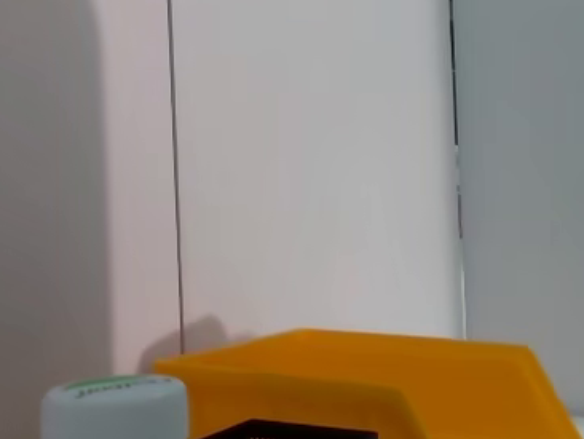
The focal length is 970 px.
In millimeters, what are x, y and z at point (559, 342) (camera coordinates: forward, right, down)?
(910, 251, 115)

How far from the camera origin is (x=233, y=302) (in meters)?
0.679

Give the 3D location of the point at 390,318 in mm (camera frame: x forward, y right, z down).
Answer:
(849, 86, 86)

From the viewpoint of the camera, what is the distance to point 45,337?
0.550m

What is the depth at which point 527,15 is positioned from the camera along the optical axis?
0.916 meters

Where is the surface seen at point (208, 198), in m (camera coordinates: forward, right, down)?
(0.660, -0.057, -0.014)

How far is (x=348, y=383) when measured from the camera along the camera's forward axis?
19.56 inches

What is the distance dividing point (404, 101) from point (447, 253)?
160 mm

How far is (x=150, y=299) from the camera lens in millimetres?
615

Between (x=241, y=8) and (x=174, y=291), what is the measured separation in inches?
8.26

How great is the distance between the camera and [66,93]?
564 millimetres

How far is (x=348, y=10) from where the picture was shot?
806 mm

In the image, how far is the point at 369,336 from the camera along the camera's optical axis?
2.135 feet

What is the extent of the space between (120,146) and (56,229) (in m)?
0.069

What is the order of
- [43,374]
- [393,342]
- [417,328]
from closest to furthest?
[43,374]
[393,342]
[417,328]

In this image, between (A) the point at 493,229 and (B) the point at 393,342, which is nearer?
(B) the point at 393,342

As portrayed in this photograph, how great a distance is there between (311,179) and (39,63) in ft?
0.873

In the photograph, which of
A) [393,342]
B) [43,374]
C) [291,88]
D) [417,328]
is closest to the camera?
[43,374]

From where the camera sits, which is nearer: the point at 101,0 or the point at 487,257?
the point at 101,0

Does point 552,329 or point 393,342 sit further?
point 552,329

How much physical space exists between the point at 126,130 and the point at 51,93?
0.060 metres

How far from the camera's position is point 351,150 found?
80.5 cm

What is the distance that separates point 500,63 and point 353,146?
21.6 cm
